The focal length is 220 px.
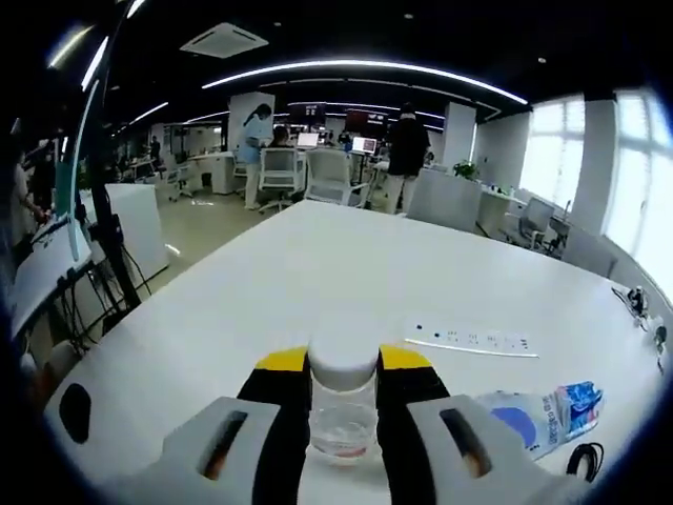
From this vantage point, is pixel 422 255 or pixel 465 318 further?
pixel 422 255

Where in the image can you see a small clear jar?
(343, 412)

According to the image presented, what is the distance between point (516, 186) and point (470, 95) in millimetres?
2398

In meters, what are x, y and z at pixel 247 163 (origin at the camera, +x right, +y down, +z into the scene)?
(-1.313, -1.188, 2.670)

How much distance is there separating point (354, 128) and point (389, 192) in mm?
1244

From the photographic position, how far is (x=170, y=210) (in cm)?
279.5

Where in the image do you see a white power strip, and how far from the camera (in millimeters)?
(470, 340), 309 millimeters

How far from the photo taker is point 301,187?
2730 mm

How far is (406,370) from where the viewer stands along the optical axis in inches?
3.06

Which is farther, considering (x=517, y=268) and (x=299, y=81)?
(x=299, y=81)

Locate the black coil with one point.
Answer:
[588, 456]

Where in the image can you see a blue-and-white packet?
(542,415)

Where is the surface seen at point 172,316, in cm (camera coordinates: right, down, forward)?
(-28.8, 11.0, 28.1)

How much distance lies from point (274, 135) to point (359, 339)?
304.7cm

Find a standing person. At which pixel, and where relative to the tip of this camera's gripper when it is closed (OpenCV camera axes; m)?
[405,153], offset (0.668, -1.105, 2.051)

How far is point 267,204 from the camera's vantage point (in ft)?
9.83

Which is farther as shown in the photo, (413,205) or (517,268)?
(413,205)

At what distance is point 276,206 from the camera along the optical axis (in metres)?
3.11

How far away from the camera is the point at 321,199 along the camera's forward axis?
213.7 centimetres

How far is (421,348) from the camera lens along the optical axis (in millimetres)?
296

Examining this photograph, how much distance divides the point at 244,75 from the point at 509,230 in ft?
17.55

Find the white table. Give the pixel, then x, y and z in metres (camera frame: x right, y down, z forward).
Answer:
(315, 263), at (-0.061, 0.028, 0.485)

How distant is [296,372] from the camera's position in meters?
0.08
